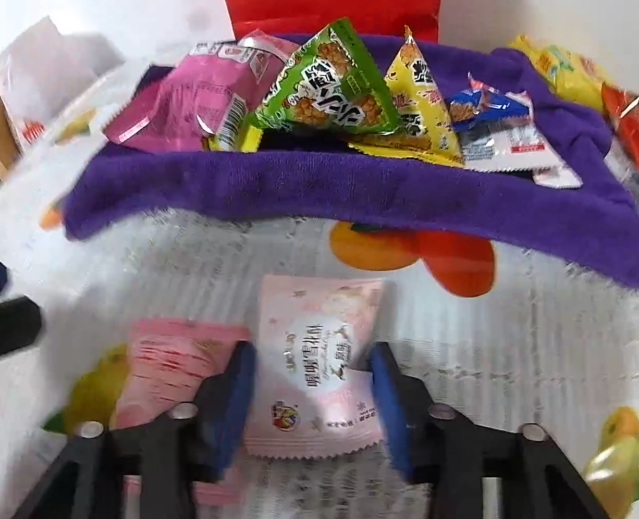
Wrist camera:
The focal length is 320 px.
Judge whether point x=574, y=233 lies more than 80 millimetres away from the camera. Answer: Yes.
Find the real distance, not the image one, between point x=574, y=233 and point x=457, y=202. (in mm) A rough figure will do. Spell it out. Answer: Seventy-two millimetres.
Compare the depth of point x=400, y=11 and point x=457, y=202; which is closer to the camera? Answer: Point x=457, y=202.
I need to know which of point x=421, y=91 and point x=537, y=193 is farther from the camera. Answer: Point x=421, y=91.
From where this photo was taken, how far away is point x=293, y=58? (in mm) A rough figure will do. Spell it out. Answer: One hundred forty-six millimetres.
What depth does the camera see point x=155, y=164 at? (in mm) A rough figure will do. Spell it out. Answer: One hundred fifty-five millimetres.
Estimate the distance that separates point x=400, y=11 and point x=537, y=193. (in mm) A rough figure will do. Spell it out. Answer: Two hundred forty-three millimetres.
